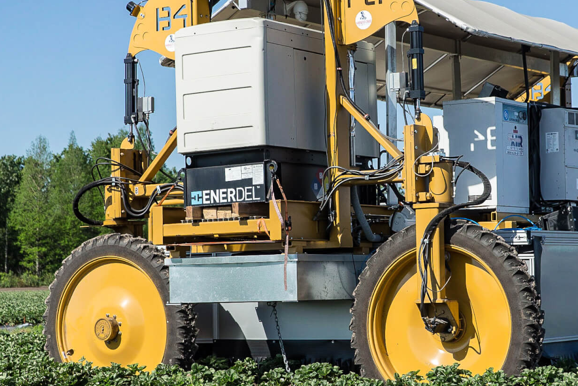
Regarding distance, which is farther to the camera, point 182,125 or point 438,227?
point 182,125

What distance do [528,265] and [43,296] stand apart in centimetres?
3491

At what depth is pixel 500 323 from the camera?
26.8ft

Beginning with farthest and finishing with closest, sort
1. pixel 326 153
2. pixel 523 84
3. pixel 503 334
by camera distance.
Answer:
pixel 523 84, pixel 326 153, pixel 503 334

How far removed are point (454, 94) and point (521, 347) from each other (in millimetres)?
5078

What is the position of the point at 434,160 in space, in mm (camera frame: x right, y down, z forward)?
(1239, -277, 8356)

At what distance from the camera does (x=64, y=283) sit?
35.4ft

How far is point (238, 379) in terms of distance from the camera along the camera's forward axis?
8678 mm

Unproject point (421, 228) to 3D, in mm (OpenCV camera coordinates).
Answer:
(1117, 304, 8327)

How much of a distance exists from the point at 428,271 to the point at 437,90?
621cm

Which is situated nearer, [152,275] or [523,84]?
[152,275]

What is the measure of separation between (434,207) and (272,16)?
3.54m

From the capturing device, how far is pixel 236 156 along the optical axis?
31.4 ft

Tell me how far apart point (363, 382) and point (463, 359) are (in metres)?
1.14

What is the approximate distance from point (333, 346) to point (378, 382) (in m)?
2.17

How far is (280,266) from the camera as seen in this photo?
8996 mm

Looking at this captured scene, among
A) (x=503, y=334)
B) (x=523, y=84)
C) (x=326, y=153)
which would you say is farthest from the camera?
(x=523, y=84)

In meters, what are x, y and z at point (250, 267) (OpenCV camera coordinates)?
(-0.35, 0.69, 9.19)

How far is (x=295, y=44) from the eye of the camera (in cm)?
962

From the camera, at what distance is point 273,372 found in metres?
9.05

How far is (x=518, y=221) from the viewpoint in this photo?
1023 cm

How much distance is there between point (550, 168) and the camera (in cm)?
1058

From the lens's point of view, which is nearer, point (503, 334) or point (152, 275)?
point (503, 334)
